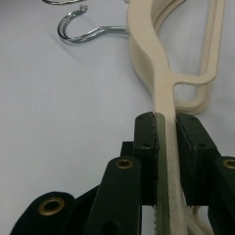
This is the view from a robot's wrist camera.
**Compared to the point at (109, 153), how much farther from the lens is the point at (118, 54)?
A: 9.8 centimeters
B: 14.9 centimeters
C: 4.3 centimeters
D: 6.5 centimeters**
C

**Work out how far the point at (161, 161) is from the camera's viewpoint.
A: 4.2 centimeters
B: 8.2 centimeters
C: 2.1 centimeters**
B

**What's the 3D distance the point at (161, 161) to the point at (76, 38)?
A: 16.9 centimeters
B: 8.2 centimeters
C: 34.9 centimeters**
A

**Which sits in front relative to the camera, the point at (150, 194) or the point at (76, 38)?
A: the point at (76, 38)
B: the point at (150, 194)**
B

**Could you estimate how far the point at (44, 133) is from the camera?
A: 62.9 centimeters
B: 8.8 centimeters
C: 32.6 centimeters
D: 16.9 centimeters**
D

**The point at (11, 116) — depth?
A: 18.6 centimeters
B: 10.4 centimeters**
A

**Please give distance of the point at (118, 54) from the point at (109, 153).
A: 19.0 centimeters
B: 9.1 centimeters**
B

